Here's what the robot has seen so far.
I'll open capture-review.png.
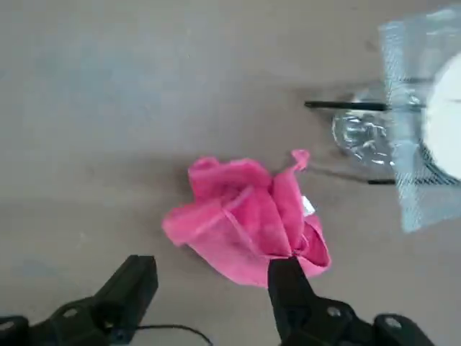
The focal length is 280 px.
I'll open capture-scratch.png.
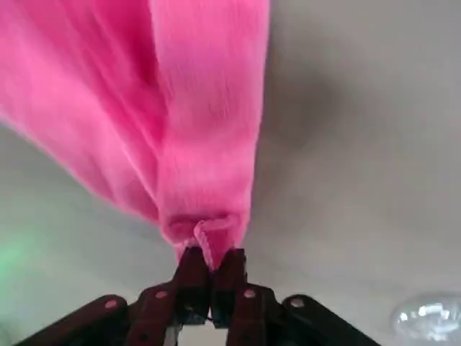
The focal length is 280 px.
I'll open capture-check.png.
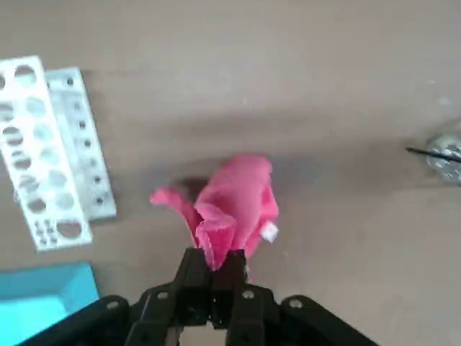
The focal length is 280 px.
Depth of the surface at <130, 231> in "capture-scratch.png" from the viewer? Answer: 220 mm
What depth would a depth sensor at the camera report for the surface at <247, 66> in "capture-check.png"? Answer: 396 mm
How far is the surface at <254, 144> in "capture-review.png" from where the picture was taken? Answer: 282 mm
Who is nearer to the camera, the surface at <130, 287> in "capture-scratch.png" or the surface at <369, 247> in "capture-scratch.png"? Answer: The surface at <369, 247> in "capture-scratch.png"
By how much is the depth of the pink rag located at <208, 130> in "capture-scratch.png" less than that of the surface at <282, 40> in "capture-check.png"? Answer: 240 mm
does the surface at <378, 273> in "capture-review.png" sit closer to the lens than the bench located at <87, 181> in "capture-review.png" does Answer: No
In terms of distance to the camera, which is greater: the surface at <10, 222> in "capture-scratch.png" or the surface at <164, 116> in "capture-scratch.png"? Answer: The surface at <10, 222> in "capture-scratch.png"
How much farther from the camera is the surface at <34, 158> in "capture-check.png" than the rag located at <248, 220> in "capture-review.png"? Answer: 73 mm
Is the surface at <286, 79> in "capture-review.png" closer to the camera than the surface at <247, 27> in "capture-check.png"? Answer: Yes
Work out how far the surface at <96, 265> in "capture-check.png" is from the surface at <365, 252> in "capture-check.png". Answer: 460 mm
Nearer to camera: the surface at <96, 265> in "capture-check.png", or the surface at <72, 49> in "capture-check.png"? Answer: The surface at <72, 49> in "capture-check.png"
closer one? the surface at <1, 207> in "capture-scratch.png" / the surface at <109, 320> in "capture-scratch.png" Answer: The surface at <109, 320> in "capture-scratch.png"
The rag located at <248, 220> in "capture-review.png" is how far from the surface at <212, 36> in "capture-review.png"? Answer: 172 mm
